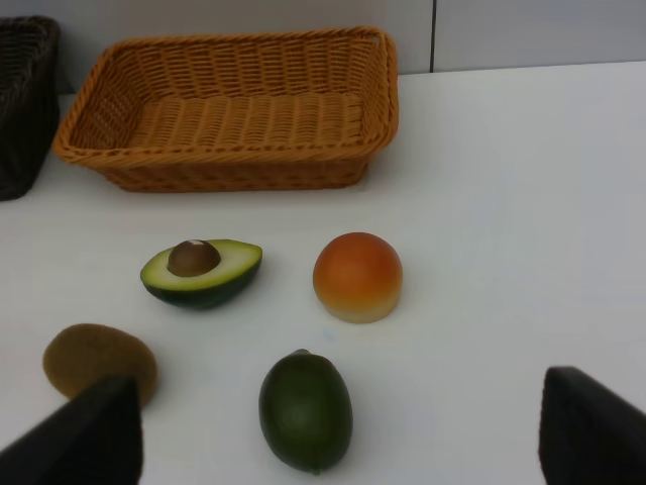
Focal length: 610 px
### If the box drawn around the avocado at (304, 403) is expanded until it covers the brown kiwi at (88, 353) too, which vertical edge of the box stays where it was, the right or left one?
right

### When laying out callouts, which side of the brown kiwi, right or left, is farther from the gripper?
left

